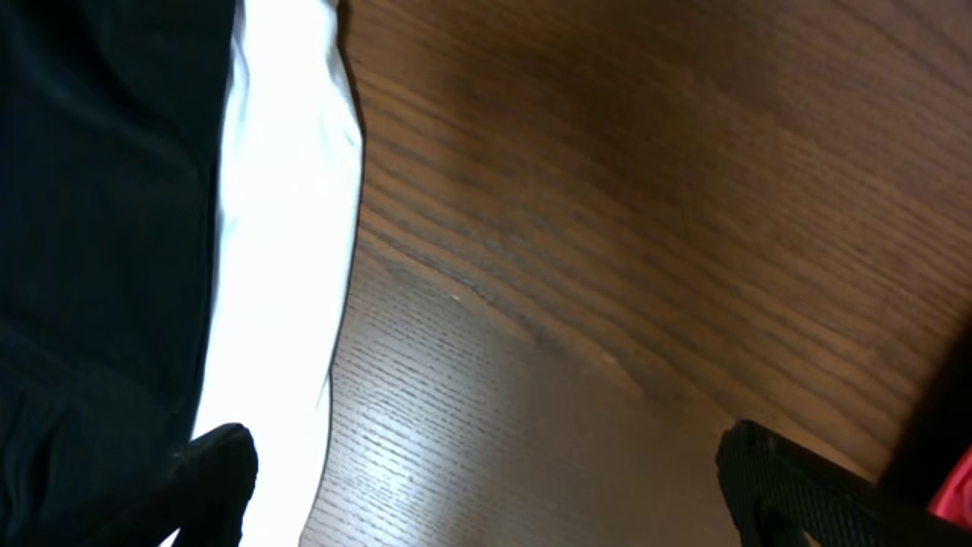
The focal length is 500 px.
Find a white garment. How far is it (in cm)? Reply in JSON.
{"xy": [292, 134], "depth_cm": 21.7}
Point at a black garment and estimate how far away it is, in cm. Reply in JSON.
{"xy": [113, 63], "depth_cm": 20.1}
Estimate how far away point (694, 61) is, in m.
0.22
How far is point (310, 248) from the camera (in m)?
0.23
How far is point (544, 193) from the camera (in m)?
0.23
